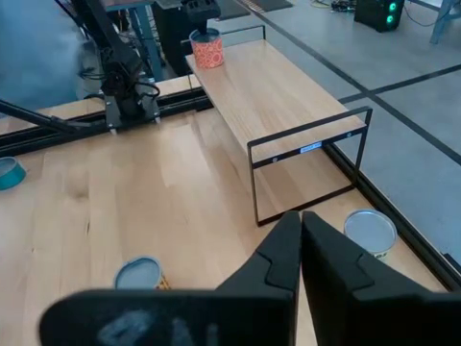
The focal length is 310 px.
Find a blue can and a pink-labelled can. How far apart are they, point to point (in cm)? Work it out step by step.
Blue can: pixel (4, 173), depth ≈ 60.9 cm
Pink-labelled can: pixel (206, 44), depth ≈ 62.1 cm
Gap in the image plane ≈ 48.0 cm
Depth gap = 62.1 - 60.9 = 1.2 cm
Distance = √(gap in the image plane² + depth gap²) = √(48.0² + 1.2²) = 48.0 cm
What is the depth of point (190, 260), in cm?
49.3
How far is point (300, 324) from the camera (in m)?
0.419
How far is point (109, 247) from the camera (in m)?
0.517
